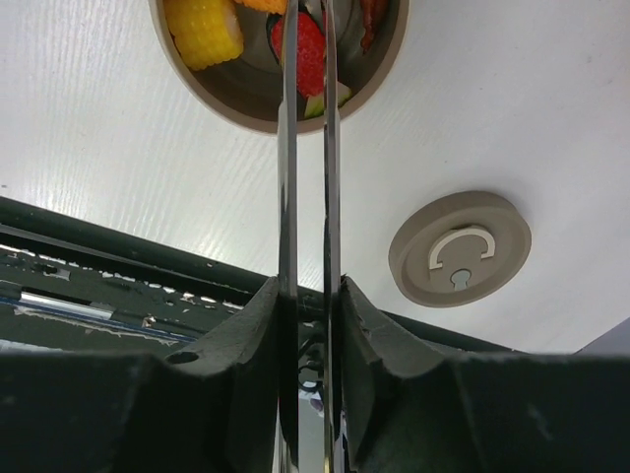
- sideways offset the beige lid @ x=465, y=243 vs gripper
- Looks like 123 millimeters to the right.
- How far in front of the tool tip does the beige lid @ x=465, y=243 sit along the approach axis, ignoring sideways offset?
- 110 millimeters ahead.
